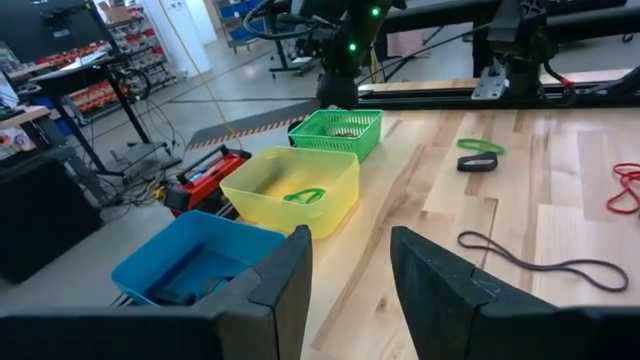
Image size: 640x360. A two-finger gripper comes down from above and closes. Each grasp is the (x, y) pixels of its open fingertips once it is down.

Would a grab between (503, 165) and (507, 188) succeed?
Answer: No

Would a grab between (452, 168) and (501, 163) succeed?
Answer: Yes

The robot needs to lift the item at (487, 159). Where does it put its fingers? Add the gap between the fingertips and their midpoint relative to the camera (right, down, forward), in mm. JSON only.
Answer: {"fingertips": [[446, 166], [510, 165]], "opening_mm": 86, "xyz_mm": [226, -25, 474]}

